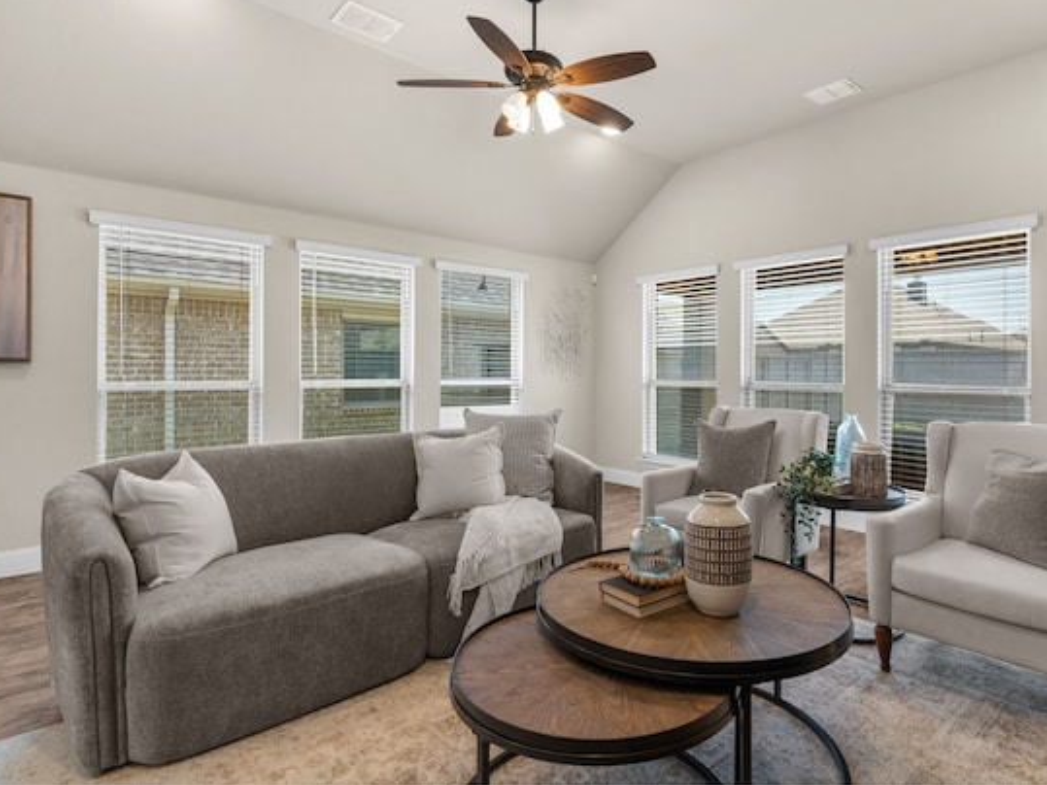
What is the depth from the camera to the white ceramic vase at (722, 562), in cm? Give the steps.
Edges: (716, 491), (720, 618)
Physical span parallel to the image plane ≈ 37.6 cm
Span in pixels = √((720 - 716)² + (618 - 491)²) = 127 px
Focal length ≈ 600 px
Depth = focal length × physical span / span in pixels = 600 × 37.6 / 127 = 177.6 cm
